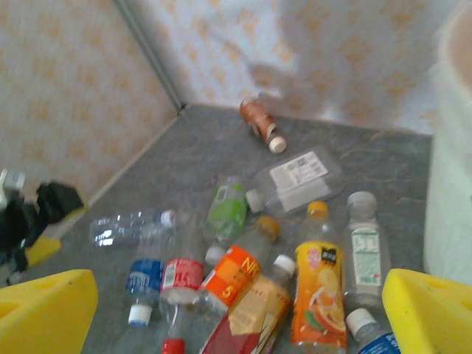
To extend this photo's scene beyond the gripper, continuing away from the orange-label bottle near [318, 317], should I add canvas on the left or right edge?
(1) left
(2) right
Answer:
1
Reading the photo right to left like a line of Arabic text, do you come to the orange-label bottle near [318, 317] before or after the photo's centre?
(1) before
(2) after
Answer:
1
